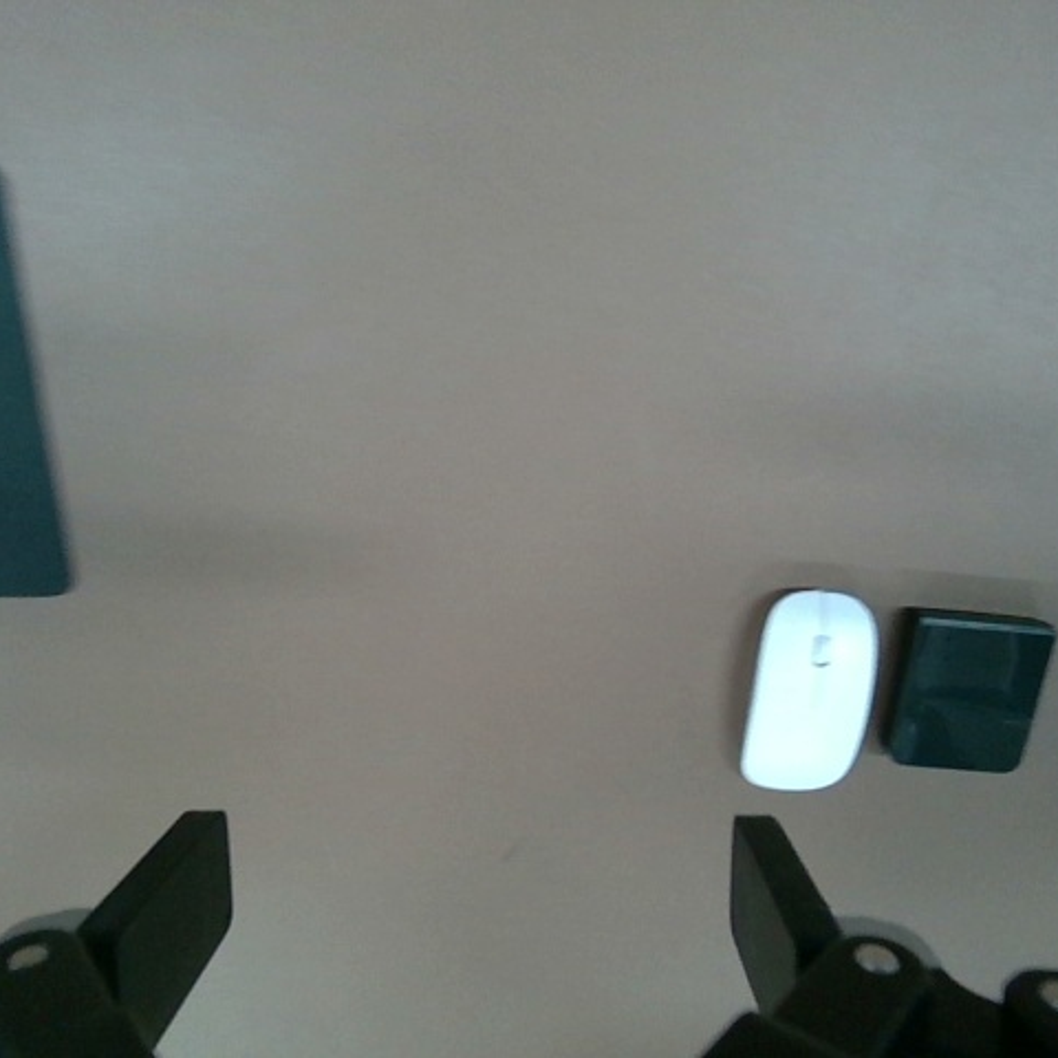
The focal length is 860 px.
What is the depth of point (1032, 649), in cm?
43.2
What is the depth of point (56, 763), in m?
0.467
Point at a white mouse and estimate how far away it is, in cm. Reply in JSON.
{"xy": [818, 655], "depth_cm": 42.3}
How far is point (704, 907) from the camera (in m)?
0.491
